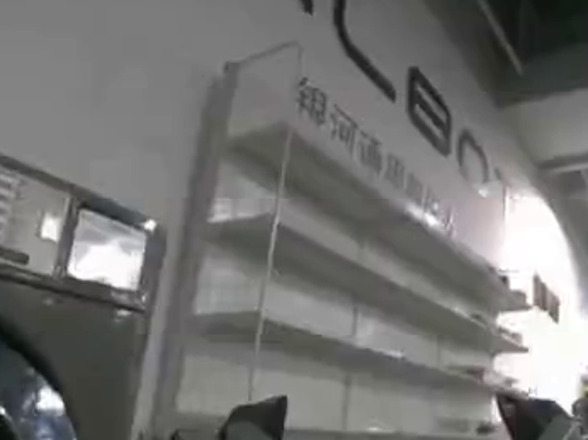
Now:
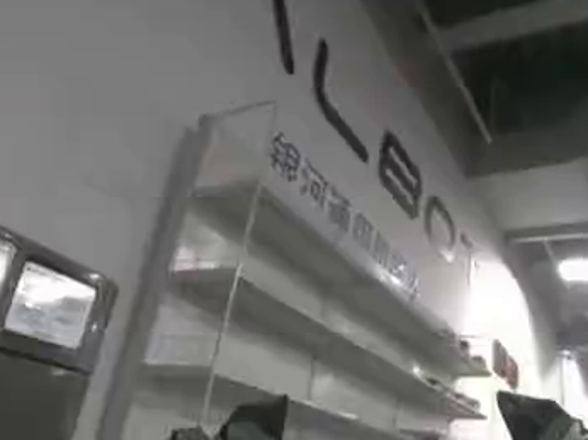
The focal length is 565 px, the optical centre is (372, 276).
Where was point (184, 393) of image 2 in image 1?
[234, 340]
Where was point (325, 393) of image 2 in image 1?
[369, 332]
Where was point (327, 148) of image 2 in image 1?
[353, 88]
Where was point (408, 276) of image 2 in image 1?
[443, 213]
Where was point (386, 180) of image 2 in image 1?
[415, 118]
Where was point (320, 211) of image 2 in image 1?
[351, 153]
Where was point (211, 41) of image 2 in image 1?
out of view
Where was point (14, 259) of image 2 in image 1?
[70, 207]
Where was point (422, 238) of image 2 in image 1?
[455, 175]
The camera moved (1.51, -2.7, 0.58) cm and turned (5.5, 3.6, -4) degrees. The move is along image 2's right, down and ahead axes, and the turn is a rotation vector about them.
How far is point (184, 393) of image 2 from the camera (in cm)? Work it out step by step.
In image 1: (234, 340)
Lens distortion: small
Without the rotation = (234, 340) rotated by (-5.5, -3.6, 4) degrees = (187, 386)
Disparity in y = 386 - 393 = -7 px, too small to triangulate
Estimated depth: about 190.4 cm
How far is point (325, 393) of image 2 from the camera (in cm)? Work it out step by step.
In image 1: (369, 332)
Lens distortion: small
Without the rotation = (369, 332) rotated by (-5.5, -3.6, 4) degrees = (327, 386)
Disparity in y = 386 - 393 = -7 px, too small to triangulate
Estimated depth: about 293.6 cm
